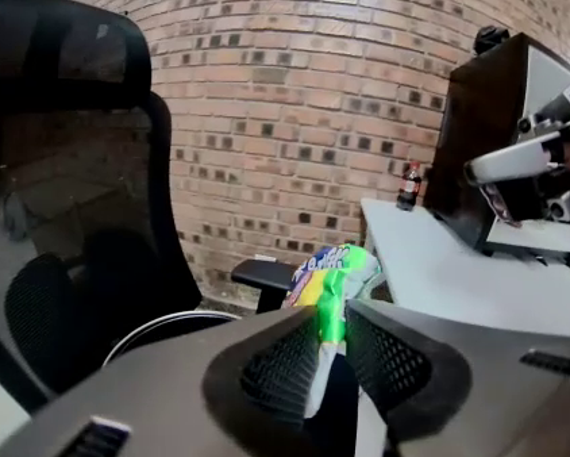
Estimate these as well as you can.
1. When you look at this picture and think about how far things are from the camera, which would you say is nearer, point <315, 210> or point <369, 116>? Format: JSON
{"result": "point <369, 116>"}
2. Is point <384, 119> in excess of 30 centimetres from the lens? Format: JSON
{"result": true}
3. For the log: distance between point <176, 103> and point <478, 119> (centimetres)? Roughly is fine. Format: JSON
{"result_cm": 95}
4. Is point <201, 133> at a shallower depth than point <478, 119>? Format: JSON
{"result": false}
